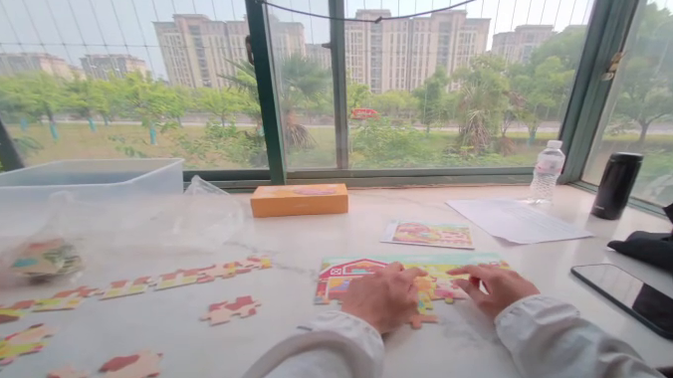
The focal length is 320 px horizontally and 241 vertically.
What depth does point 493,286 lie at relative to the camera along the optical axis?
0.370 meters

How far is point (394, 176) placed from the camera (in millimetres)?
1016

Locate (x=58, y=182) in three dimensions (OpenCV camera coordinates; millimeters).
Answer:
(-672, -21, 883)

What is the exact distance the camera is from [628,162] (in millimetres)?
630

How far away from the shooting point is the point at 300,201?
764 mm

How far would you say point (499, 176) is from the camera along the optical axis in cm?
100.4

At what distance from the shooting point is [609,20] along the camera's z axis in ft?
2.533

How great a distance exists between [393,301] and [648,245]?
1.611 feet

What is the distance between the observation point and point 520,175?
3.340 ft

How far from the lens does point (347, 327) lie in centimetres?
32.0

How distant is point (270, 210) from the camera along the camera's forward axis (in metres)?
0.762

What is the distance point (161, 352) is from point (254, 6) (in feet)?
2.902

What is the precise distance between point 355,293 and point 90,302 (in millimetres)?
374

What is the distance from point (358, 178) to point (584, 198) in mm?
829

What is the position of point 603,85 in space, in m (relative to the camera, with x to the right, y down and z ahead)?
(0.808, -0.416, 0.852)

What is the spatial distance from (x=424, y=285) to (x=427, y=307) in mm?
51

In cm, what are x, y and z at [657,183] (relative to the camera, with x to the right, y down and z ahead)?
(86.0, -1.8, 73.0)
